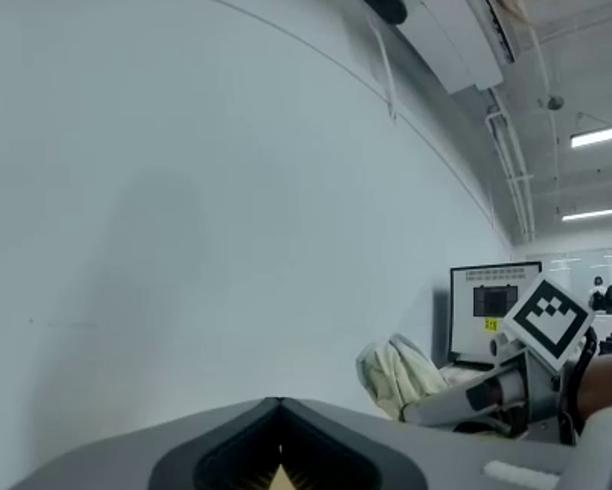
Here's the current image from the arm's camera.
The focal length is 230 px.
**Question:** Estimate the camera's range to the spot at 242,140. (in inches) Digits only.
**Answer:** 22.8

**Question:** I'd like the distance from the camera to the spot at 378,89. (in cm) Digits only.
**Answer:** 116.6

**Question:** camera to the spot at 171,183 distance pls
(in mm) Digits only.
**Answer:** 449

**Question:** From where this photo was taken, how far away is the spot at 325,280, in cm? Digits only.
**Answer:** 65.4

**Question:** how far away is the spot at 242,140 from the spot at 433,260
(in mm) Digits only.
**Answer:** 1074

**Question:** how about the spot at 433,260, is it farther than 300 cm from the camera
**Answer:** no

